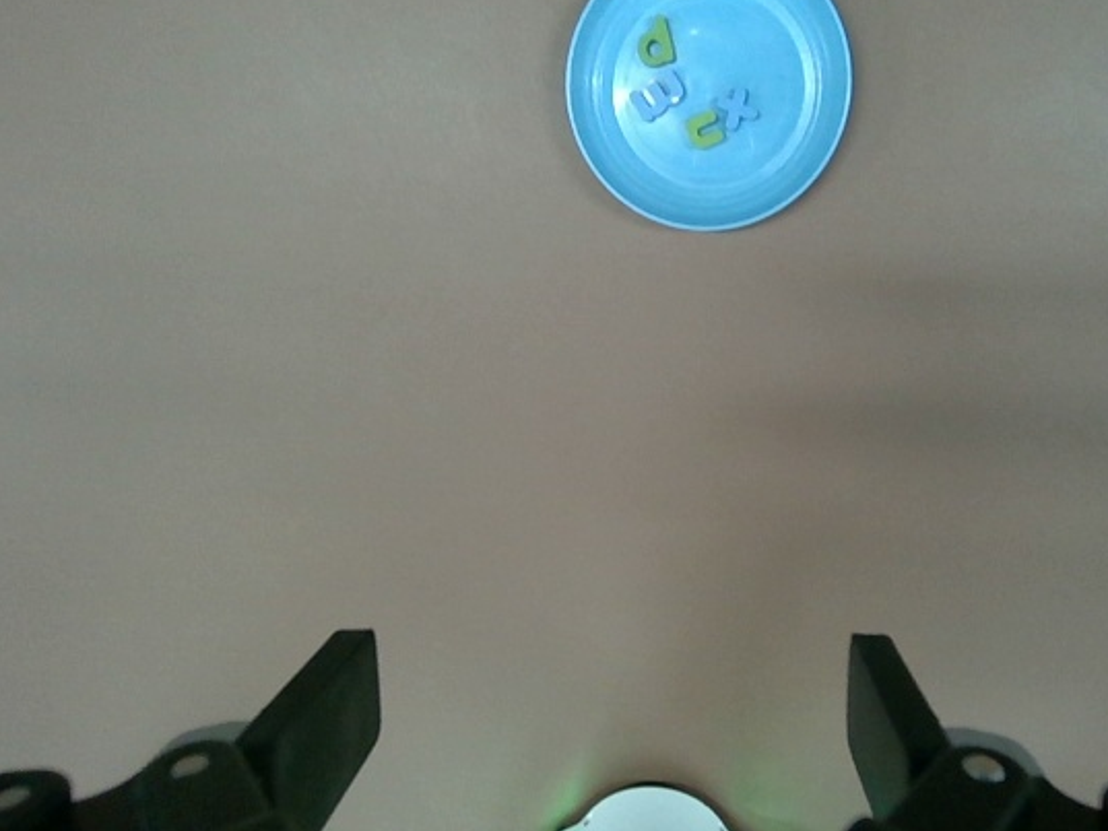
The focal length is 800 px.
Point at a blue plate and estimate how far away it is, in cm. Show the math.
Position in the image: (708, 79)
Endpoints: (566, 81), (851, 81)
Span in pixels = 851 - 566 = 285 px
True span ≈ 20.0 cm
Distance from the camera = focal length * true span / span in pixels = 800 * 20.0 / 285 = 56.1 cm
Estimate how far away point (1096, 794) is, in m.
0.713
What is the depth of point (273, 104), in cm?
59.6
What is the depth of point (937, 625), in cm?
67.9
